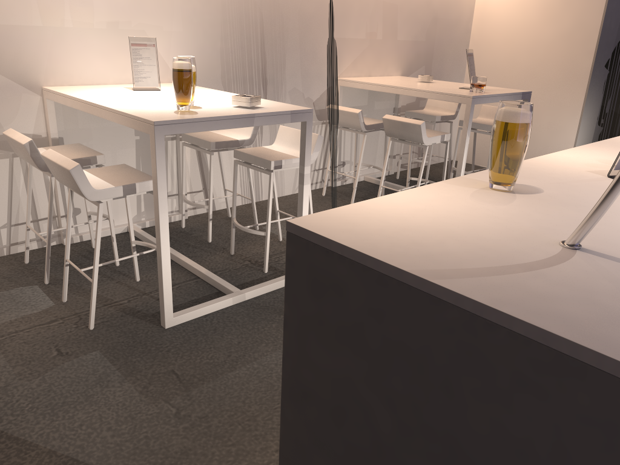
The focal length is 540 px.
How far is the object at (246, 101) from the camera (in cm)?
302.0
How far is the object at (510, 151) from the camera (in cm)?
154.2
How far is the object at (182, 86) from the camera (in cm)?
275.3
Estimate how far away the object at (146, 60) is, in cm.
351.0
